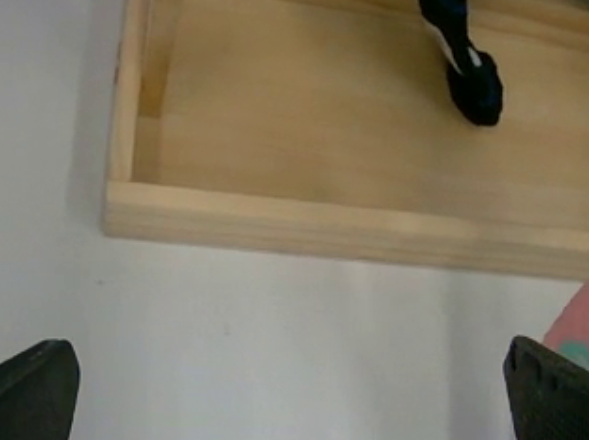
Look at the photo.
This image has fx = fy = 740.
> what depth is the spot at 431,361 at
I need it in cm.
Roughly 49.7 cm.
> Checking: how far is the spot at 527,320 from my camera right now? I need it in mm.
I'd estimate 530 mm.
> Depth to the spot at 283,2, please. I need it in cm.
That's 59.7 cm.
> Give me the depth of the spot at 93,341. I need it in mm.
Its depth is about 446 mm.
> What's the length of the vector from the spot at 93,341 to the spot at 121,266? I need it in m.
Approximately 0.053 m.
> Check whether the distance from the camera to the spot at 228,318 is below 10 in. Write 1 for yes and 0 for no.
0
